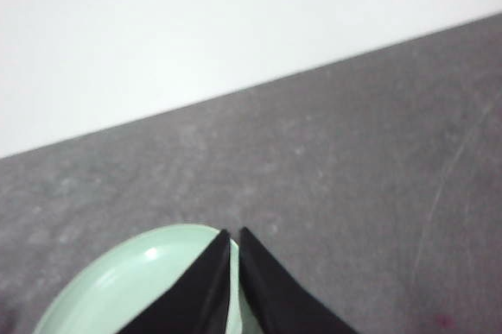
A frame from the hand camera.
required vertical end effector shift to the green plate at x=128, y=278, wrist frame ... 7.7 inches down
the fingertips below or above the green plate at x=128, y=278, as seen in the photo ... above
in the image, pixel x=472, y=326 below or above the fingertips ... below
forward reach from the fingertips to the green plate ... 8.7 inches
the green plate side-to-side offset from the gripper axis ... 4.2 inches left
